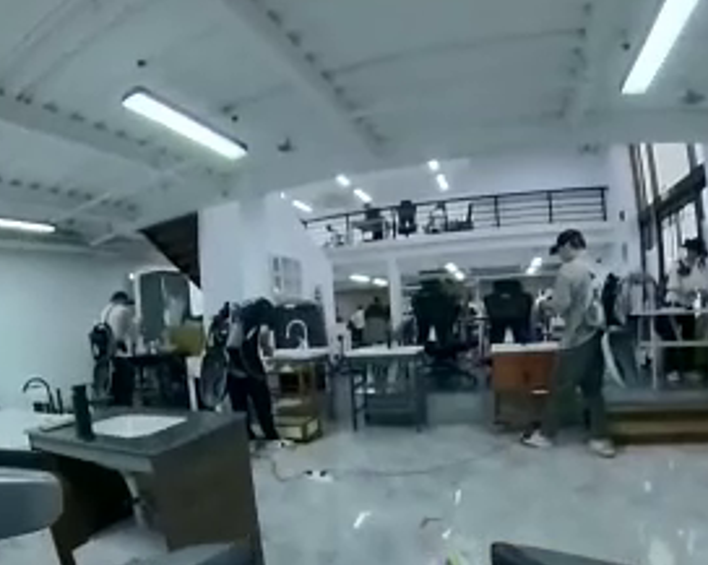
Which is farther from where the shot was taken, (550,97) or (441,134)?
(441,134)

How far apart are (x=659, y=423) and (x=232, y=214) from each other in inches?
188.10

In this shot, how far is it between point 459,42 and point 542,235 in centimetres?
326.6

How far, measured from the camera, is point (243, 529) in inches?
49.63

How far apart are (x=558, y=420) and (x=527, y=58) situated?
272.3 cm

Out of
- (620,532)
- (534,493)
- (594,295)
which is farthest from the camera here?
(594,295)

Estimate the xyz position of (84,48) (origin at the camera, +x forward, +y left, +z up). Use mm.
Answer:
(2115, 1665, 1526)

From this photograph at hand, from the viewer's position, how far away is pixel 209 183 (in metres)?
4.501

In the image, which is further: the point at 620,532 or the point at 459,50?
the point at 459,50

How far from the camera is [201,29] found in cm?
221.1

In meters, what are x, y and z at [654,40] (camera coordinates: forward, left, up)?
(1.722, -1.590, 1.405)

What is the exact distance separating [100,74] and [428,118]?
264.1cm

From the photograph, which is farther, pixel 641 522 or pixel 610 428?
pixel 610 428

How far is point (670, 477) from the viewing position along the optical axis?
181.3cm

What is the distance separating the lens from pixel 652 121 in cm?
302.9

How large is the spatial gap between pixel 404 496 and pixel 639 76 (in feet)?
9.927

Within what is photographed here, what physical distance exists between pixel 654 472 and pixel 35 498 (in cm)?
294.5

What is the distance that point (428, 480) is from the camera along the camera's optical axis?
2.299m

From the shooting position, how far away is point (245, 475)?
4.362 feet

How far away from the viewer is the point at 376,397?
386.3 cm

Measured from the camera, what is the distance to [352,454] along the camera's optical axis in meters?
2.928

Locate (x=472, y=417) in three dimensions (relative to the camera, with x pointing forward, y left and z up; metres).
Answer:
(3.506, -1.141, -1.277)

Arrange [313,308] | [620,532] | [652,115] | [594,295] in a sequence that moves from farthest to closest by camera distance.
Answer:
1. [313,308]
2. [652,115]
3. [594,295]
4. [620,532]
